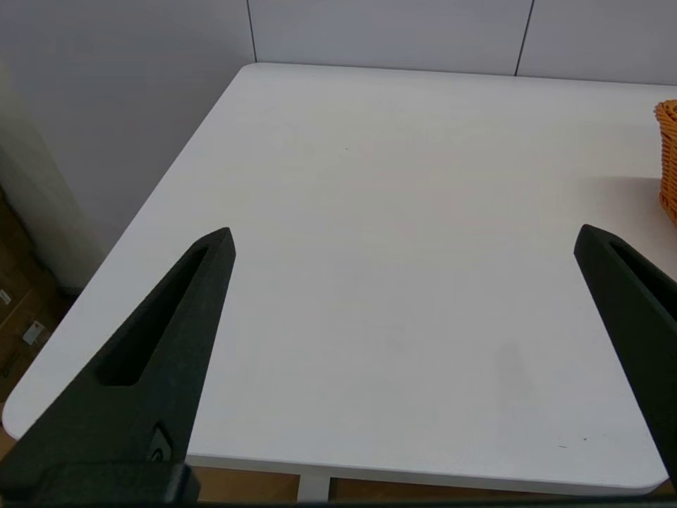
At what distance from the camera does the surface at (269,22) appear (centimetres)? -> 65.4 centimetres.
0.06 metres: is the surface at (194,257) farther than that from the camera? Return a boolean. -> True
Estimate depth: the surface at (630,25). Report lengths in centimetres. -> 59.7 centimetres.
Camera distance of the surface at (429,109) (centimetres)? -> 58.7 centimetres.
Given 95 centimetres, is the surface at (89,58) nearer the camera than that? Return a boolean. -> True
